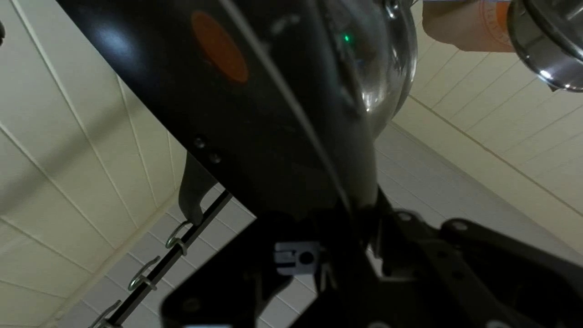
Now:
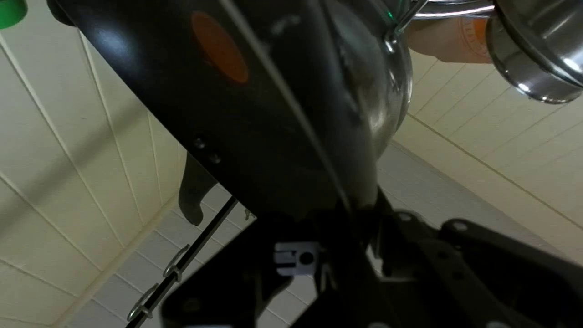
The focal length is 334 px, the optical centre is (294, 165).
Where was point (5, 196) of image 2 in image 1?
[21, 165]
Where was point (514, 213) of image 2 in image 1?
[532, 212]
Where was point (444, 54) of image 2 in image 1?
[464, 42]
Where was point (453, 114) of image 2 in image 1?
[472, 107]
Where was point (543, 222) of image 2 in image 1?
[562, 223]
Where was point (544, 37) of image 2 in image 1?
[568, 18]
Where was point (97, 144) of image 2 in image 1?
[111, 121]
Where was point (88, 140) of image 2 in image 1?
[103, 117]
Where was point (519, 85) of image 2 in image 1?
[541, 72]
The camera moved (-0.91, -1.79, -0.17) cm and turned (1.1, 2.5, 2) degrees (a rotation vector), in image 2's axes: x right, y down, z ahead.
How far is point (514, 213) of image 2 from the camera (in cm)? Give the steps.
In image 1: (532, 212)
Lens distortion: small
Corrected for the turn = (532, 212) rotated by (-1.1, -2.5, -2) degrees = (513, 209)
Shift in y = 209 − 213 = -4 px, too small to triangulate
Depth ≈ 152.1 cm
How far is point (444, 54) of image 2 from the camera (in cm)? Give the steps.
In image 1: (464, 42)
Lens distortion: small
Corrected for the turn = (464, 42) rotated by (-1.1, -2.5, -2) degrees = (441, 46)
Shift in y = 46 − 54 = -8 px, too small to triangulate
Depth ≈ 79.9 cm
